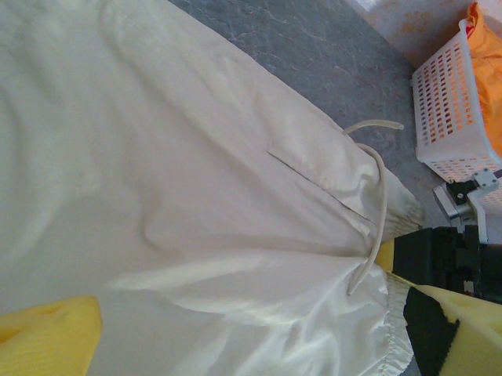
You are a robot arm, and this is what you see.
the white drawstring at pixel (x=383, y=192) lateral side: right
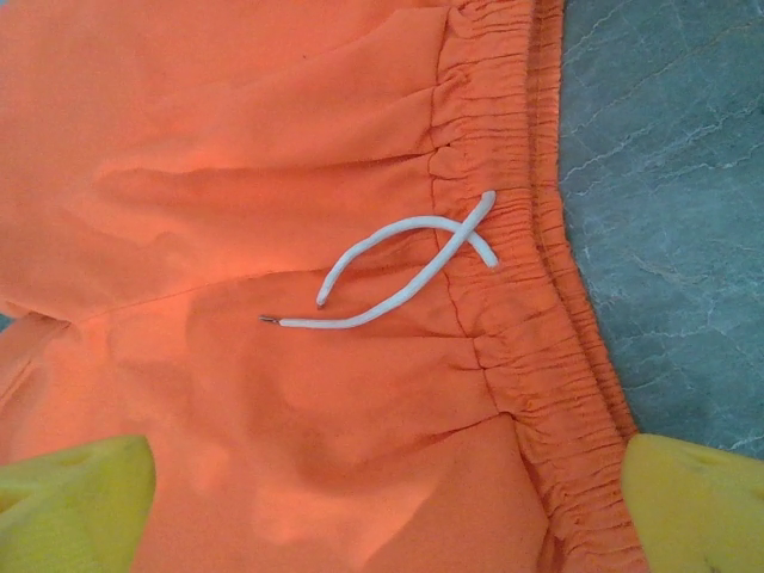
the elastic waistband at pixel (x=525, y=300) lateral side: right
